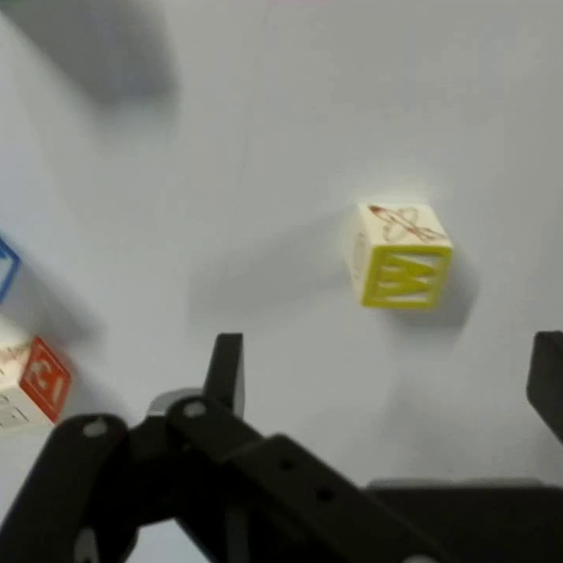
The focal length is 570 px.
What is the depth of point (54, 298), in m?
0.252
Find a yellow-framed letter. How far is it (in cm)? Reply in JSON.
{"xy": [407, 261], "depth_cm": 21.5}
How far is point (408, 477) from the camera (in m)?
0.366
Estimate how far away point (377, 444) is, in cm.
33.8
